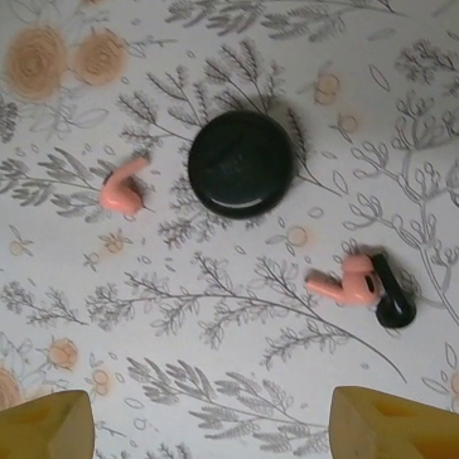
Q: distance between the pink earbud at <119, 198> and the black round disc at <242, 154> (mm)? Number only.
68
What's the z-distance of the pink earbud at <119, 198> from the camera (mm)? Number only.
244
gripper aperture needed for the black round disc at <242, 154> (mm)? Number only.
47
